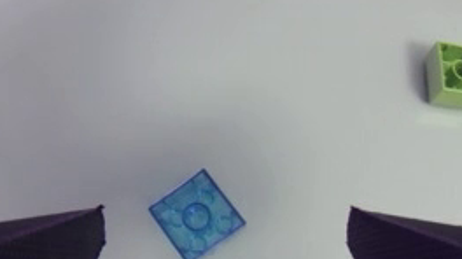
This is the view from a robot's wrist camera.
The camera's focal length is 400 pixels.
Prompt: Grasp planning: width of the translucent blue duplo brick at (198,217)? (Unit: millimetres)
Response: Approximately 31 mm.

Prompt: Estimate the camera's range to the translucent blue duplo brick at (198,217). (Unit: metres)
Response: Roughly 0.173 m from the viewpoint.

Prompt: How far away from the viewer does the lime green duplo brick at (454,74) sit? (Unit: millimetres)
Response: Roughly 196 mm from the viewpoint.

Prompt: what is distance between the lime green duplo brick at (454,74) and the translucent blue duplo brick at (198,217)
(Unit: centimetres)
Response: Approximately 15.6 cm.

